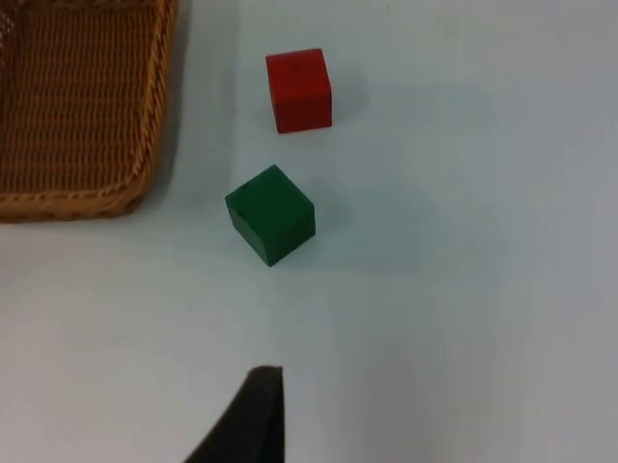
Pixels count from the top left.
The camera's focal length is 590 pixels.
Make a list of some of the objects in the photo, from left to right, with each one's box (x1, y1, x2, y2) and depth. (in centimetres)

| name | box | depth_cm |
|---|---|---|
| brown wicker basket | [0, 0, 178, 222] | 54.8 |
| green cube | [225, 165, 316, 266] | 44.0 |
| red cube | [266, 49, 332, 134] | 49.2 |

